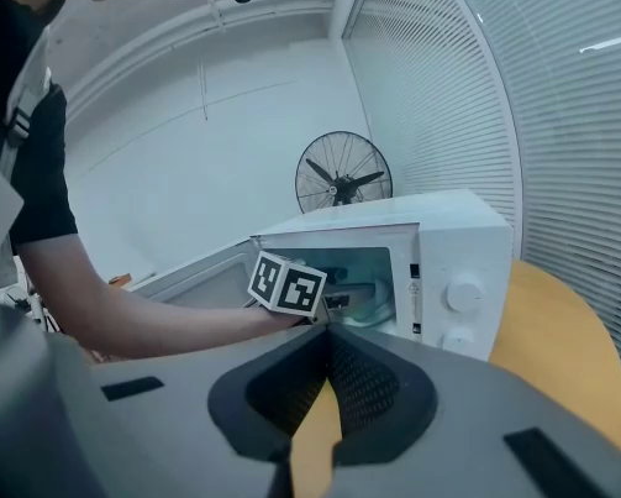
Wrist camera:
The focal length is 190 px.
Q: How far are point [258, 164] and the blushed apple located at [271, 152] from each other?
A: I can't find the blushed apple in this picture.
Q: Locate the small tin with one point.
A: I can't tell, because I don't see any small tin.
